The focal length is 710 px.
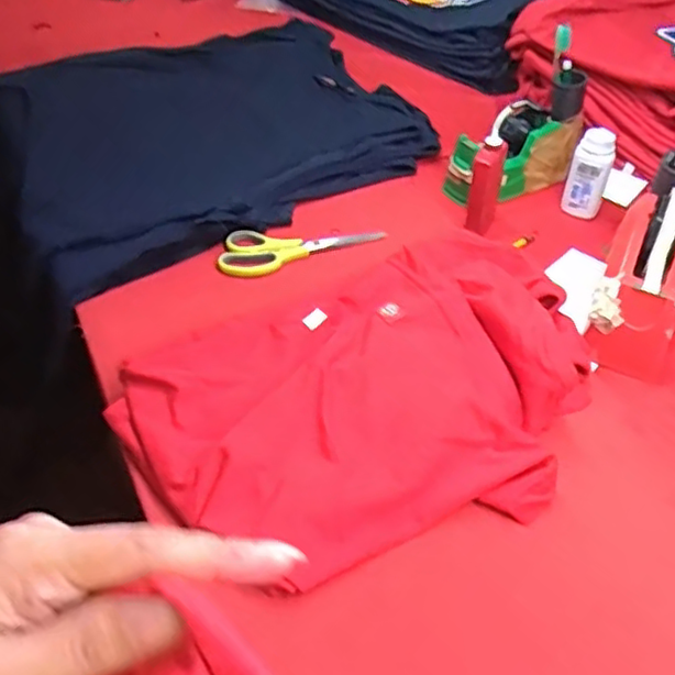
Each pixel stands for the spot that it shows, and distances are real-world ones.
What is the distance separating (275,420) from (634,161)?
604mm

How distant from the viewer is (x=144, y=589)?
0.205m

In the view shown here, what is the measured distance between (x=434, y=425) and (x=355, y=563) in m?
0.123

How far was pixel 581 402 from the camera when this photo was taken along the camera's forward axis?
633 millimetres

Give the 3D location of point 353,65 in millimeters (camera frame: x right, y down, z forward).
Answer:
(24, -418, 1084)

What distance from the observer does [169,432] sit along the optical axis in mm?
584

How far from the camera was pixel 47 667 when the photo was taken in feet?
0.657

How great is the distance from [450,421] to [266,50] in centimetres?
77.4

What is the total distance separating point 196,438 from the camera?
0.572 m

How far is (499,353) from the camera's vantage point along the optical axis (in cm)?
60.2

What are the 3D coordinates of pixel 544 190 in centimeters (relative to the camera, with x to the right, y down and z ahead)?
(26.0, -18.4, 88.6)

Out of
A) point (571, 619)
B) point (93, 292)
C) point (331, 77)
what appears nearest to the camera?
point (571, 619)

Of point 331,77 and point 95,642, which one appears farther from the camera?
point 331,77

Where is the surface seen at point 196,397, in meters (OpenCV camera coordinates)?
(-0.116, 0.049, 0.588)

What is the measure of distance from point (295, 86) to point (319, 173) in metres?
0.204

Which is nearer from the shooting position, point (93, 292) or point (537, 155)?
point (93, 292)

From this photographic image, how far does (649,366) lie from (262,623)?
1.372ft

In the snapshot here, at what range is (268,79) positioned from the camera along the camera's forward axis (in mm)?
1015

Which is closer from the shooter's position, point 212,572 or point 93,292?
point 212,572

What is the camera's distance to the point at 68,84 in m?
0.965

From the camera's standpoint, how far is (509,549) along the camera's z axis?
54.1 cm

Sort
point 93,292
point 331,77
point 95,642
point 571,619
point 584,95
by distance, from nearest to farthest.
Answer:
point 95,642 < point 571,619 < point 93,292 < point 584,95 < point 331,77

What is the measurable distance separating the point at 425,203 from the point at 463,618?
1.678 ft
